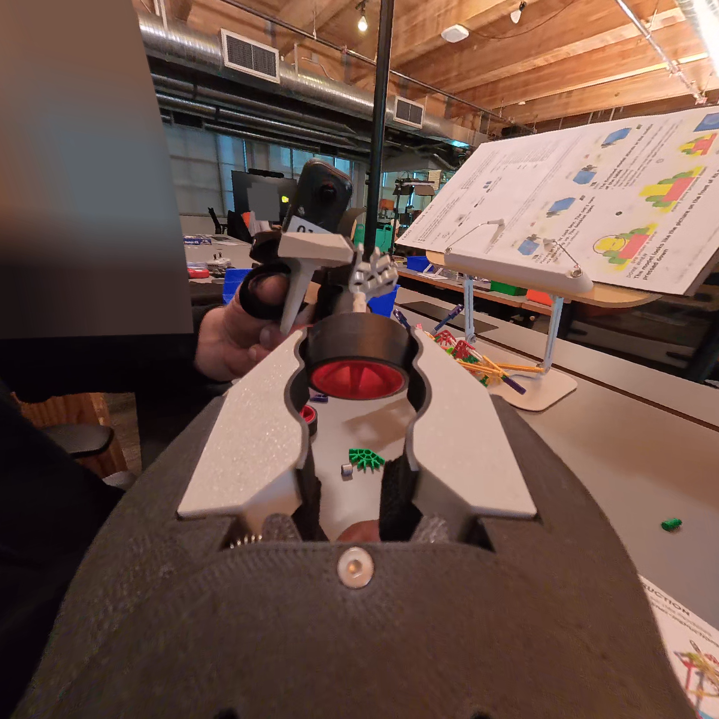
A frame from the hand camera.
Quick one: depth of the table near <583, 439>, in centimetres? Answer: 35.6cm
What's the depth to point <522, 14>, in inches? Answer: 145.0in
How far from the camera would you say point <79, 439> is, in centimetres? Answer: 52.3cm
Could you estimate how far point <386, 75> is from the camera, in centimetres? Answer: 108.1cm
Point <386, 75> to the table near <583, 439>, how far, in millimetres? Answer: 1340mm
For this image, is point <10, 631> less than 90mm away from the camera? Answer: no
